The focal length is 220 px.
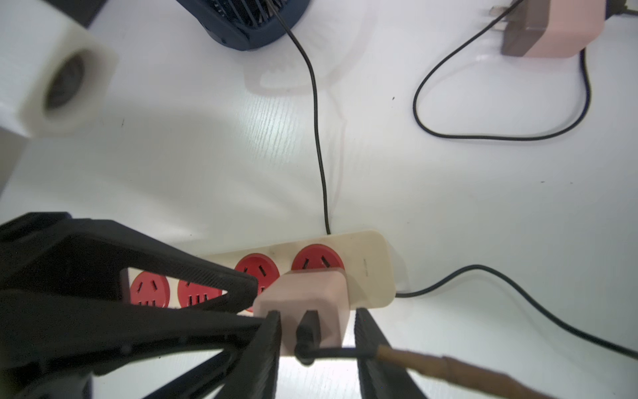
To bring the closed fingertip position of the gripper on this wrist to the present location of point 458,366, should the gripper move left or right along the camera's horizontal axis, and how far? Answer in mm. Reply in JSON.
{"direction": "right", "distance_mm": 40}

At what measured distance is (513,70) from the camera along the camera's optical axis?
18.0 cm

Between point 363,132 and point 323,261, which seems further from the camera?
point 363,132

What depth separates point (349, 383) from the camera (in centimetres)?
16.6

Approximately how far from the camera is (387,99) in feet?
0.641

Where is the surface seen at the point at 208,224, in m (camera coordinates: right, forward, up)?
(-0.101, 0.209, -0.025)

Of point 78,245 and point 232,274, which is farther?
point 232,274

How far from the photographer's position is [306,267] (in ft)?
0.516

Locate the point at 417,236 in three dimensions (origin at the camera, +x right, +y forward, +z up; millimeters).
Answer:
(79, 174, -29)

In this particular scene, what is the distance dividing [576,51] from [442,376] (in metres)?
0.239

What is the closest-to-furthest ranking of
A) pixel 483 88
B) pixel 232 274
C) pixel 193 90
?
pixel 232 274, pixel 483 88, pixel 193 90

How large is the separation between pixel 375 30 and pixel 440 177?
141 mm

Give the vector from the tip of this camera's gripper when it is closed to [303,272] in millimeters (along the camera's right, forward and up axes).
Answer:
(-9, 49, 5)

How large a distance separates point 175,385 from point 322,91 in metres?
0.208

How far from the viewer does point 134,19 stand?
271 mm

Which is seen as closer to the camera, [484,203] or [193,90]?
[484,203]

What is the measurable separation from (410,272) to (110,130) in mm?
336

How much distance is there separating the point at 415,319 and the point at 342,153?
13.4 cm

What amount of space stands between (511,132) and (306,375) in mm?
236

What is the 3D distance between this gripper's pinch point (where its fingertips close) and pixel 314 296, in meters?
0.010

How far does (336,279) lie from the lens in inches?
5.10

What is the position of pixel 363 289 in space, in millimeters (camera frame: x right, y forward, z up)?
(33, 153, -60)

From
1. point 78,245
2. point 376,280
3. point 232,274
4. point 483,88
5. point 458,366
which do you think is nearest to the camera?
point 458,366

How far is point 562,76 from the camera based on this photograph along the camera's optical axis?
173 millimetres

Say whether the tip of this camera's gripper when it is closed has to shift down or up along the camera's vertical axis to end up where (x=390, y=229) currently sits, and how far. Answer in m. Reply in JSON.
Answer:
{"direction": "up", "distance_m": 0.026}

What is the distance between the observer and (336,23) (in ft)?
0.711

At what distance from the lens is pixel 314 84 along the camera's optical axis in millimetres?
209
